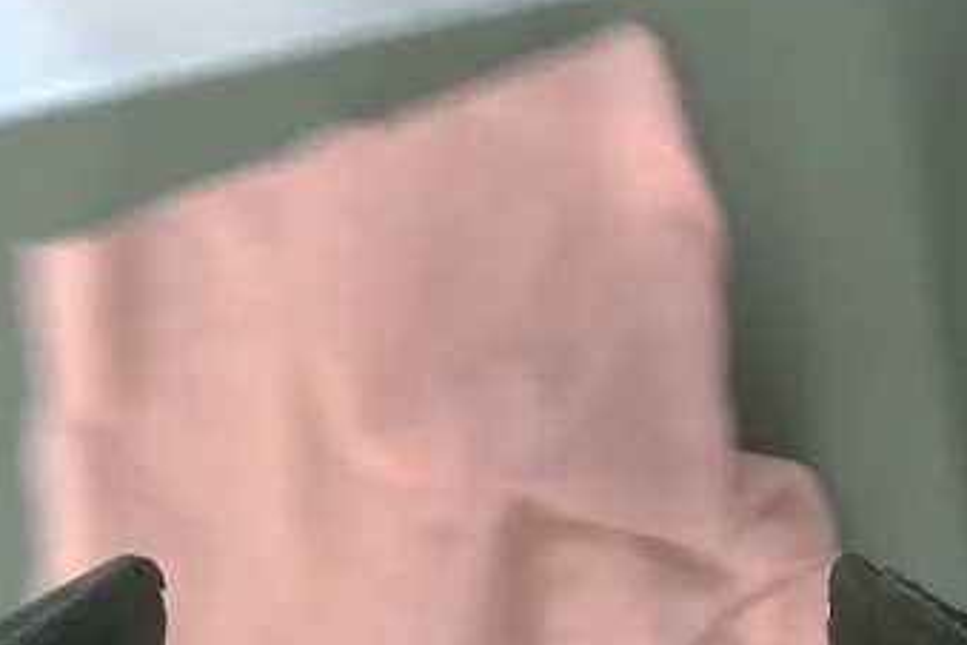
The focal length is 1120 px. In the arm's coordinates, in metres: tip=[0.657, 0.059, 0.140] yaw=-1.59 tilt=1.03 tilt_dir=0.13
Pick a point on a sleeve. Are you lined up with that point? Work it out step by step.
Sleeve: pixel (437, 480)
Going straight down, the gripper lands at: (609, 582)
Error right in the picture ≈ -0.039 m
Error up in the picture ≈ 0.023 m
Picture right, in the arm's axes = (cos(yaw), sin(yaw)) = (cos(-1.59), sin(-1.59)) = (-0.019, -1.000)
Picture up, in the arm's axes = (-sin(yaw), cos(yaw)) = (1.000, -0.019)
Move = error right · picture right + error up · picture up = -0.039 · (-0.019, -1.000) + 0.023 · (1.000, -0.019) = (0.024, 0.039) m
New position = tip + move = (0.657, 0.059) + (0.024, 0.039) = (0.681, 0.098) m
Length of the move = √(0.024² + 0.039²) = 0.046 m
Lined up (within 0.02 m)? 0.046 ≥ 0.02, so no
